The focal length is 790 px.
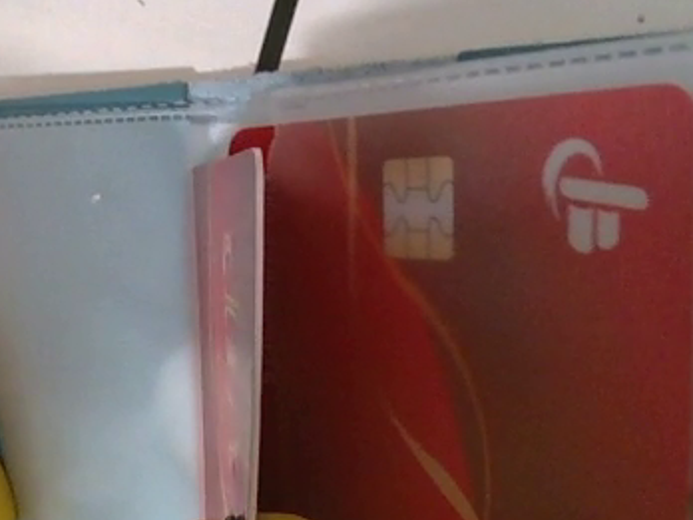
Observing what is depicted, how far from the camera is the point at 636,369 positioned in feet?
0.265

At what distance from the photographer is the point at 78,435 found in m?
0.136

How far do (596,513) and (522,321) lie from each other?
0.81 inches

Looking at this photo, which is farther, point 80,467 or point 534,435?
point 80,467

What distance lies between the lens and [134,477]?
5.14 inches

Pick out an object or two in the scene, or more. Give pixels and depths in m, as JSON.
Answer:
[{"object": "red card", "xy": [231, 327], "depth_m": 0.100}]

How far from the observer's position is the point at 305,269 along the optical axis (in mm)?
101

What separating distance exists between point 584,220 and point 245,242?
0.037 meters

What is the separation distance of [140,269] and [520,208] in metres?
0.065

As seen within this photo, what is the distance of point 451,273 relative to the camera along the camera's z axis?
3.54 inches

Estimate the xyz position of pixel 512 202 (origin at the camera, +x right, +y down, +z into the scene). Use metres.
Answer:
(0.017, -0.006, 0.086)

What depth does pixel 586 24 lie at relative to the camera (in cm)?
9.6

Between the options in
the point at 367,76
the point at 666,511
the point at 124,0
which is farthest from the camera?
the point at 124,0

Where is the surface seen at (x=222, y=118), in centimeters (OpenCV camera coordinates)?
(-1.9, -2.1, 11.7)

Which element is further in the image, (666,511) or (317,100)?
(317,100)

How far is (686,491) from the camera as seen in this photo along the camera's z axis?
0.080 m

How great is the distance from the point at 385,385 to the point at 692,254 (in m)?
0.036

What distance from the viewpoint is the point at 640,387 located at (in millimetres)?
81
